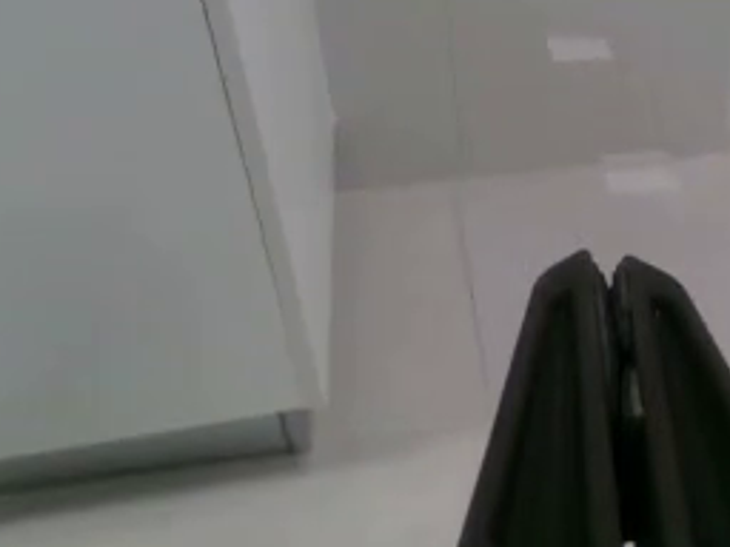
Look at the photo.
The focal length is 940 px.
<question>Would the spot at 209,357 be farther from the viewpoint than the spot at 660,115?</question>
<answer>nope</answer>
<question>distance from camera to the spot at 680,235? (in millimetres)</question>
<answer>1118</answer>
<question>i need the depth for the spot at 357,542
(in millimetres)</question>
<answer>848</answer>
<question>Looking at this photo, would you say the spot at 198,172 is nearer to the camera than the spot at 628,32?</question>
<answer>yep</answer>
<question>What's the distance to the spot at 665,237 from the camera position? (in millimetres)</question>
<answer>1118</answer>
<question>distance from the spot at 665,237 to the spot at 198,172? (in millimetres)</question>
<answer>642</answer>
